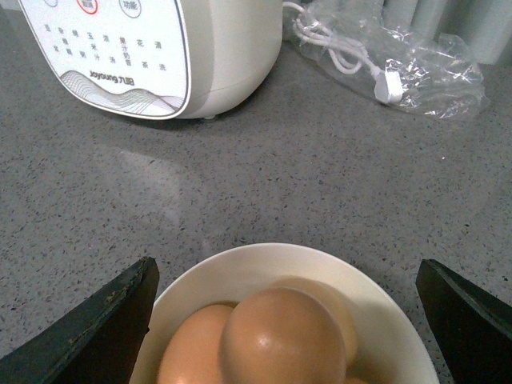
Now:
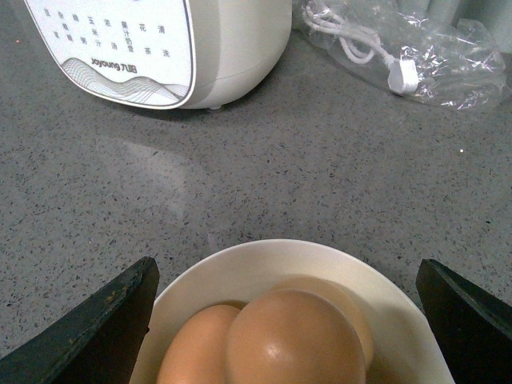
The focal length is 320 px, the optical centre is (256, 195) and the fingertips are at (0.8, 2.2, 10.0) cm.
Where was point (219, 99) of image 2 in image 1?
[213, 109]
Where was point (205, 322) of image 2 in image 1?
[201, 320]
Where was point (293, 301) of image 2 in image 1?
[281, 297]
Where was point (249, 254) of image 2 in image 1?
[242, 257]
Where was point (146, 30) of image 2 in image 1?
[144, 45]
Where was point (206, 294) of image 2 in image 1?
[201, 296]
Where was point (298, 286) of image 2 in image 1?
[287, 285]
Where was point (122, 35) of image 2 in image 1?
[120, 50]
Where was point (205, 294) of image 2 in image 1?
[200, 295]
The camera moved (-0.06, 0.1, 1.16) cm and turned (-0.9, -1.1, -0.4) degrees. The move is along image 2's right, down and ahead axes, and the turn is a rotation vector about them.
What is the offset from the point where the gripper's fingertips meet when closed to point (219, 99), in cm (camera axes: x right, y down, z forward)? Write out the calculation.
Match in image 1: (213, 109)
Lens distortion: small
Corrected for the turn = (213, 109) rotated by (0.9, 1.1, 0.4) degrees = (220, 104)
Disparity in y = 104 - 99 = 5 px, too small to triangulate
Depth by eye ~ 28.4 cm
Right of the camera = (x - centre x) * depth / focal length = (219 - 256) * 28.4 / 320 = -3.3 cm
Down from the camera = (y - centre y) * depth / focal length = (99 - 195) * 28.4 / 320 = -8.5 cm
Offset = (right, down, depth) - fingertips = (-3.3, -8.5, 28.4) - (0.8, 2.2, 10.0) = (-4.1, -10.7, 18.4) cm
If I closed now, would that point be between the fingertips? no
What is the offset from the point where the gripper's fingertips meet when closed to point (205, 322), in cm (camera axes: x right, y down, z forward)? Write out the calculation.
Match in image 1: (201, 320)
Lens distortion: small
Corrected for the turn = (201, 320) rotated by (0.9, 1.1, 0.4) degrees = (207, 314)
Disparity in y = 314 - 322 = -8 px, too small to triangulate
Depth by eye ~ 12.6 cm
Right of the camera = (x - centre x) * depth / focal length = (205 - 256) * 12.6 / 320 = -2.0 cm
Down from the camera = (y - centre y) * depth / focal length = (322 - 195) * 12.6 / 320 = 5.0 cm
Offset = (right, down, depth) - fingertips = (-2.0, 5.0, 12.6) - (0.8, 2.2, 10.0) = (-2.8, 2.8, 2.6) cm
If I closed now, would that point be between the fingertips? no
